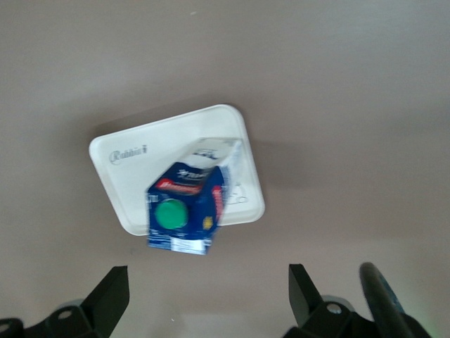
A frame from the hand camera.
(1) What left-right and up-down translation of the end effector aligns it with the tray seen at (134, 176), leaving depth alone in cm?
Solution: left by 16.5 centimetres / up by 0.5 centimetres
(2) L/R offset to the carton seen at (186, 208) from the tips in cm?
Solution: left by 3.1 centimetres
